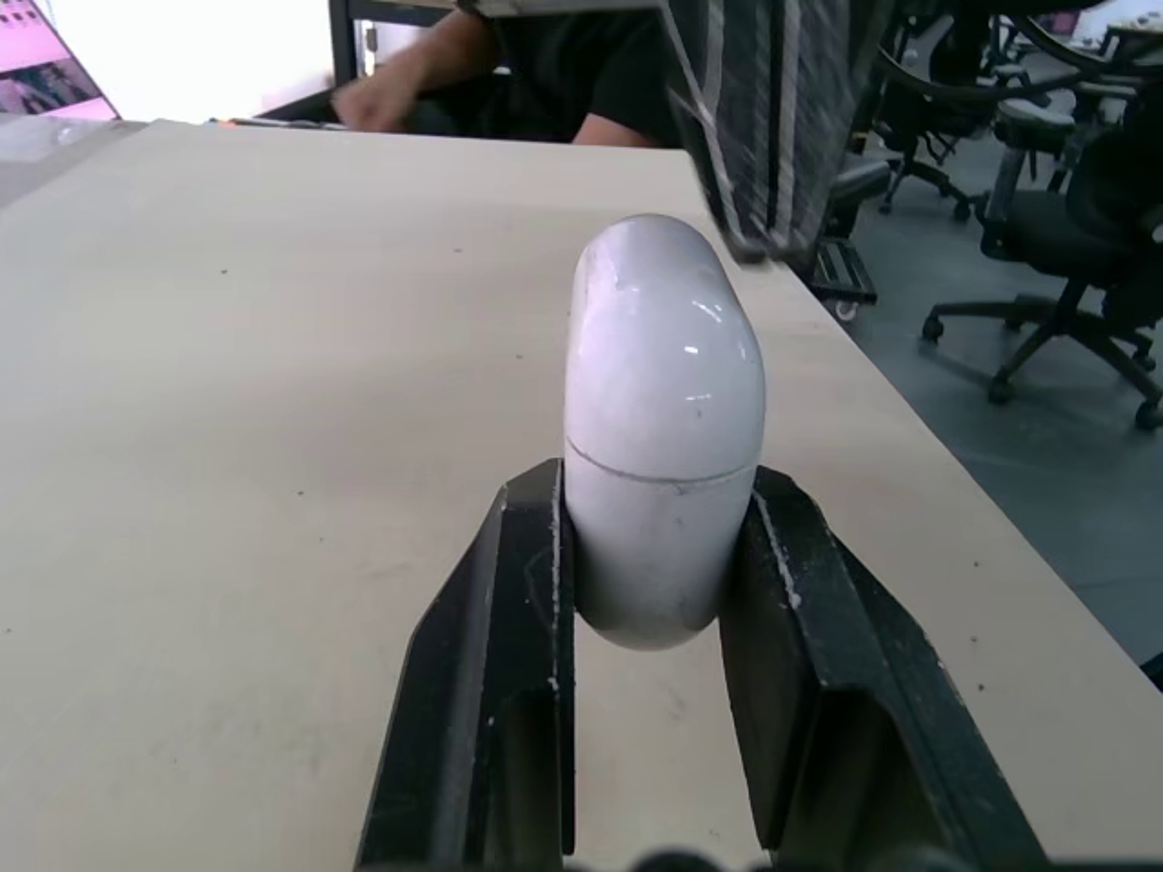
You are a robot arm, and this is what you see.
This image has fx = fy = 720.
The white earbud case is approximately 2.0 cm in width.
The longest measurement of the white earbud case is around 4.8 cm.
Seen from the camera, the white earbud case lies at a depth of 6.5 cm.
